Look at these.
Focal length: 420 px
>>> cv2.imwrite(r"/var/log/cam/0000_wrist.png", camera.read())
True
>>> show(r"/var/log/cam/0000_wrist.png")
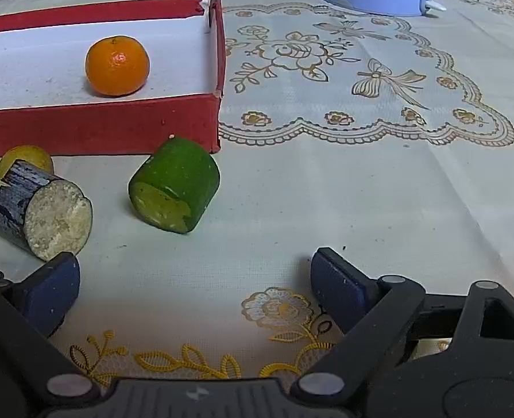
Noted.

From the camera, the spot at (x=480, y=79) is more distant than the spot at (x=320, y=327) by 17.1 centimetres.
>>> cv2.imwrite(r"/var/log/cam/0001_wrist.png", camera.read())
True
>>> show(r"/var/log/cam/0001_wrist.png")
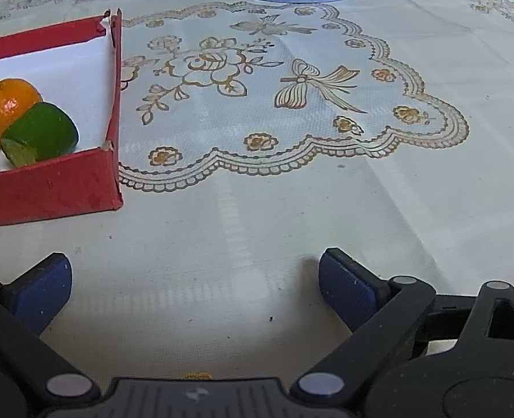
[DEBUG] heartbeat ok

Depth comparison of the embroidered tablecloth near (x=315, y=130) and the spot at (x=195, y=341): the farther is the embroidered tablecloth near (x=315, y=130).
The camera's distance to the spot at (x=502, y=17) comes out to 40.6 centimetres.
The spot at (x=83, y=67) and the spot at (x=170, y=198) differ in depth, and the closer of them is the spot at (x=170, y=198).
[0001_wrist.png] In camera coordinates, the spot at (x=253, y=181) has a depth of 20.3 centimetres.
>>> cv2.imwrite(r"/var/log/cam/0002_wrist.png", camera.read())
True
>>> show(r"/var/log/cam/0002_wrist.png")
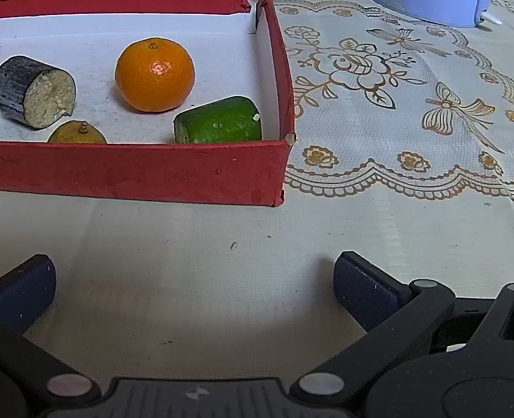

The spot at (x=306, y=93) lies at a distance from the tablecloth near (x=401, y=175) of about 8.5 centimetres.
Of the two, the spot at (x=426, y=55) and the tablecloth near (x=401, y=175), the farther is the spot at (x=426, y=55).
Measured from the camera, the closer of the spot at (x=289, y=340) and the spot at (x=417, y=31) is the spot at (x=289, y=340).
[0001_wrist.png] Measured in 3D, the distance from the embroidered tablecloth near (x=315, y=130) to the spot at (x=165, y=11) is 26.0 centimetres.
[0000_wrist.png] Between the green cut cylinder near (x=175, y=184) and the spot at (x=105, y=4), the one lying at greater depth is the spot at (x=105, y=4).
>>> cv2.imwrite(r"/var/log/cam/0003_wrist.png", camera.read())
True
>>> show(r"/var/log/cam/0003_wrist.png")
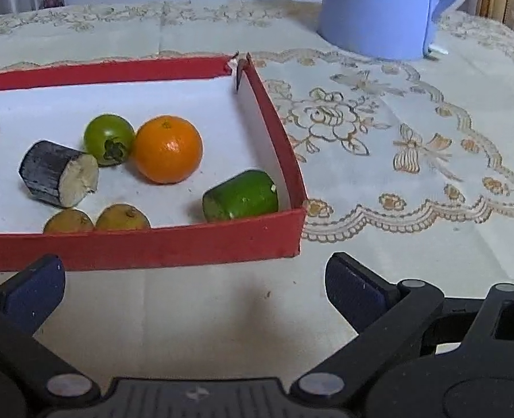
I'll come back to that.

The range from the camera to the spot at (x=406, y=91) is 39.9 centimetres.
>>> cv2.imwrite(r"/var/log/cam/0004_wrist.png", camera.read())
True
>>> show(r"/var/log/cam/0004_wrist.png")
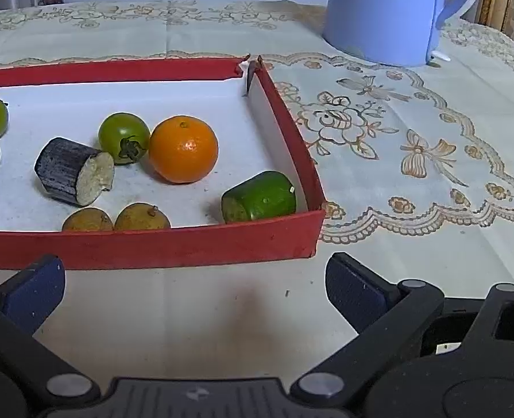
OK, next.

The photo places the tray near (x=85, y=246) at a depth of 18.6 centimetres.
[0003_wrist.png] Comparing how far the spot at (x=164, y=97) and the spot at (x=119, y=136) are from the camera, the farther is the spot at (x=164, y=97).
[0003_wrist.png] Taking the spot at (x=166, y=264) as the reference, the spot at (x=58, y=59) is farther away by 19.9 centimetres.
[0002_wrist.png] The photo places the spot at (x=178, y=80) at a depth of 21.0 centimetres.
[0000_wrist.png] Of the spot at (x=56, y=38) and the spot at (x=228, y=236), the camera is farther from the spot at (x=56, y=38).
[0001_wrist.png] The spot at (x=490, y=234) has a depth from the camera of 17.3 centimetres.
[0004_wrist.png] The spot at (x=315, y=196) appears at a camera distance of 22.6 centimetres.
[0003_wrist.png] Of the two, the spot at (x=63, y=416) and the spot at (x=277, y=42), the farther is the spot at (x=277, y=42).
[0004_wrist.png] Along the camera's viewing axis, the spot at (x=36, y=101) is 30.8 centimetres out.
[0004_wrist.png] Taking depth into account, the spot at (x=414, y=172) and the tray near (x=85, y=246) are 23.2 centimetres apart.
